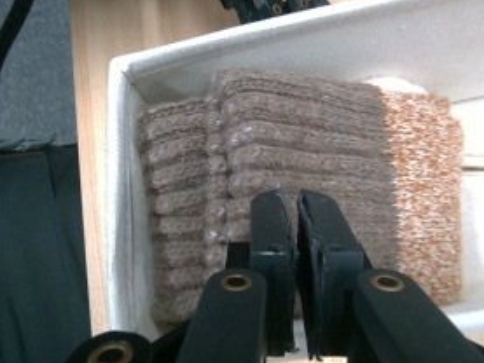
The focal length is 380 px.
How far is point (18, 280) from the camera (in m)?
0.257
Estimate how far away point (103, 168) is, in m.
0.220
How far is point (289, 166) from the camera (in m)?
0.137
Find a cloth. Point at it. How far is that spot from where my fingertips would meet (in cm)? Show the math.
Where the fingertips would meet: at (288, 219), depth ≈ 11.2 cm
Cloth: at (357, 142), depth ≈ 15.0 cm
Ahead = object depth - fingertip depth = 15.0 - 11.2 = 3.8 cm
Right of the fingertips ≈ 3.0 cm
Down from the fingertips ≈ -2.8 cm
Total distance = sqrt(ahead^2 + right^2 + down^2) = sqrt(3.8^2 + 3.0^2 + (-2.8)^2) = 5.6 cm
